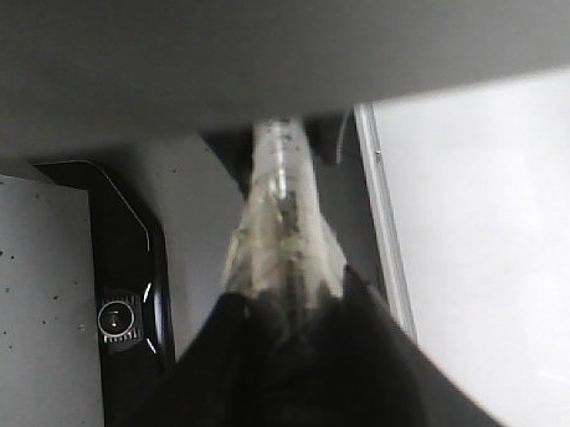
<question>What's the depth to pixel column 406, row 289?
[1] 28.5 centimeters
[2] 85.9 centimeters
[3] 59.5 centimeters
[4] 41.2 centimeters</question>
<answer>4</answer>
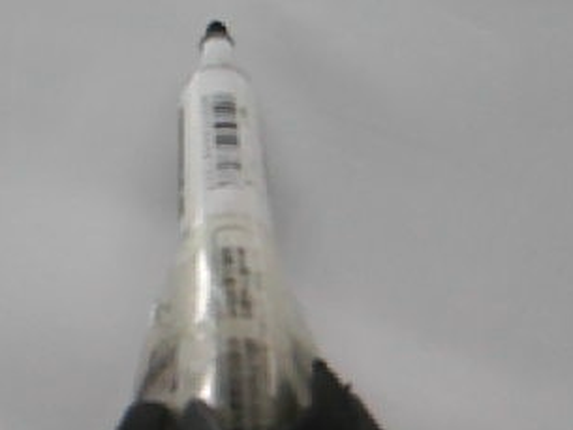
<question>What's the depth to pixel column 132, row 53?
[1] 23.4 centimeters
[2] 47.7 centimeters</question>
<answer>1</answer>
